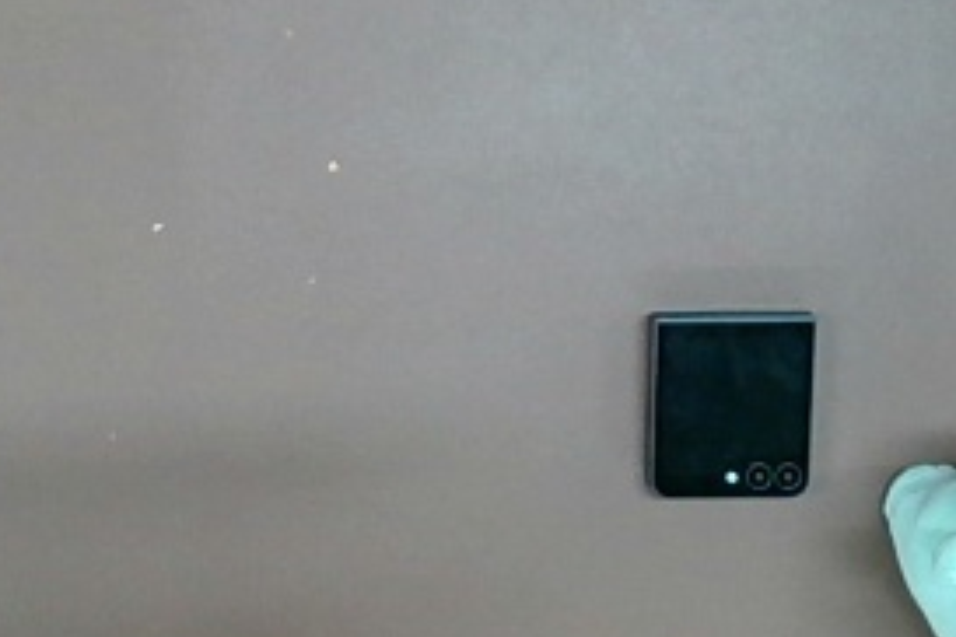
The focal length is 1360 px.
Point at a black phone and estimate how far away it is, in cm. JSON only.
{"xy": [730, 372], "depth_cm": 60.6}
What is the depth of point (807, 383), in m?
0.606
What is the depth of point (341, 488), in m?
0.628
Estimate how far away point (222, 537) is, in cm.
63.4
